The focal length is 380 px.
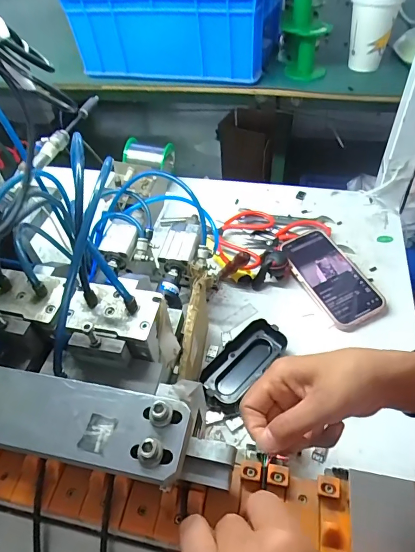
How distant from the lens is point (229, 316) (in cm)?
49.5

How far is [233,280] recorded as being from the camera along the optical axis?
528 millimetres

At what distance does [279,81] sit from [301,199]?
20.0 centimetres

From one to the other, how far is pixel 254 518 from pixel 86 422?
9.9 cm

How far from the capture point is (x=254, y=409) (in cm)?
28.7

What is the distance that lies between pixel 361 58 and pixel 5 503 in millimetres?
738

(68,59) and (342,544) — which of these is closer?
(342,544)

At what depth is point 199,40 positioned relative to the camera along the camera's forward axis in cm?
57.0

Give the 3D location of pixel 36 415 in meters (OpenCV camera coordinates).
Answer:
(-0.096, 0.078, 0.216)

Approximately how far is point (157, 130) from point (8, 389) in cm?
203.7

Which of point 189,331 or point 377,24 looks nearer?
point 189,331

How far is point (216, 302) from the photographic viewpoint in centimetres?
51.1

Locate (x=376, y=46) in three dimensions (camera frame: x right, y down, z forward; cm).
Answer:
(27.3, -37.0, 58.8)

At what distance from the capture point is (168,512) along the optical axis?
0.815 feet

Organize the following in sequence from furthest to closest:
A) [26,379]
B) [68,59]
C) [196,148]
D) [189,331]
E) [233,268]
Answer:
[196,148], [68,59], [233,268], [189,331], [26,379]

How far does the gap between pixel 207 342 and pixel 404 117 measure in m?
0.388

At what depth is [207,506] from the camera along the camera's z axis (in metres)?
0.248

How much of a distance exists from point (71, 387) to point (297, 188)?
526 millimetres

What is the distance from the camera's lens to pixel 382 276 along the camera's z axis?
51.4 cm

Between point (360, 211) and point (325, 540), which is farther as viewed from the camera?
point (360, 211)

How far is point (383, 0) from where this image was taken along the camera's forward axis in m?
0.535

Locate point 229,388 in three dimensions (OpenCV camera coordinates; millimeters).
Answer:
(25, 126, 426)

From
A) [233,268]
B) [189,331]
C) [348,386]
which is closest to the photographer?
[348,386]
